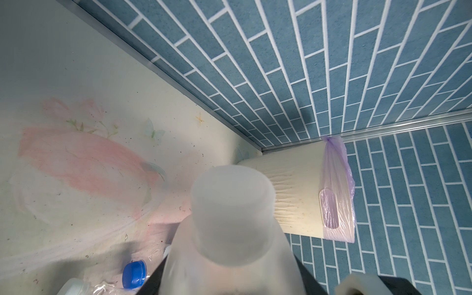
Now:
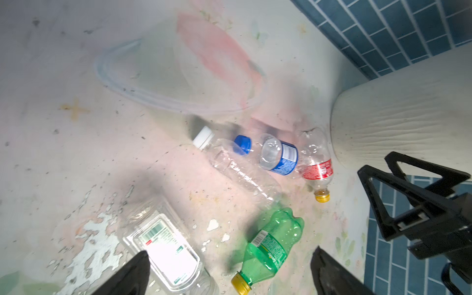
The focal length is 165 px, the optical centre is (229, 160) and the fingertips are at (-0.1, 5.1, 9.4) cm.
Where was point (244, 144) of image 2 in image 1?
[136, 275]
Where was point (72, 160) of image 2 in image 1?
out of view
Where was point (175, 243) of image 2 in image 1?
out of view
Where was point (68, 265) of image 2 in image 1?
out of view
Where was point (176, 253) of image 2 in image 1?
out of view
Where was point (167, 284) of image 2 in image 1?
out of view
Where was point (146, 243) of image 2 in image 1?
out of view
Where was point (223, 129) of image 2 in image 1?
[108, 258]
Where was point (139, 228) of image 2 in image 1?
out of view
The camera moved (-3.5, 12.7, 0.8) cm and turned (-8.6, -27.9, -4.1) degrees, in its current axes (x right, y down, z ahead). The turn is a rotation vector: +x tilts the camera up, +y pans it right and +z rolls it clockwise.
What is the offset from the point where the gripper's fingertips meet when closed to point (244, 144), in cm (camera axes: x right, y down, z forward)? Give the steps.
Match in image 1: (136, 275)
Lens distortion: small, but non-square pixels can throw off triangulation
Depth by eye ≈ 26.2 cm
Right of the camera = (x - centre x) · depth / focal length = (244 - 229) · 26.2 / 165 = 2.4 cm
Down from the camera = (y - centre y) · depth / focal length = (144 - 160) · 26.2 / 165 = -2.5 cm
Offset = (right, down, depth) - fingertips = (2.4, -2.5, 26.2) - (-0.1, 5.1, 9.4) = (2.5, -7.6, 16.8) cm
Is that point where the fingertips would close? no
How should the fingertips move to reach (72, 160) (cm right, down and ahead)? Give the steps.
Match in image 1: out of view, so can't triangulate
Depth by eye ≈ 18.7 cm
Right of the camera = (x - centre x) · depth / focal length = (72 - 229) · 18.7 / 165 = -17.8 cm
Down from the camera = (y - centre y) · depth / focal length = (160 - 160) · 18.7 / 165 = 0.0 cm
Offset = (right, down, depth) - fingertips = (-17.8, 0.0, 18.7) - (-0.1, 5.1, 9.4) = (-17.7, -5.1, 9.3) cm
Is that point where the fingertips would close? no
